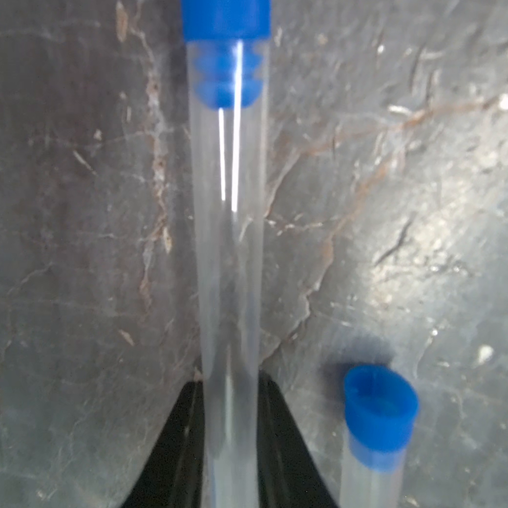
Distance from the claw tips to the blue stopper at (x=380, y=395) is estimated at 1.6 in.
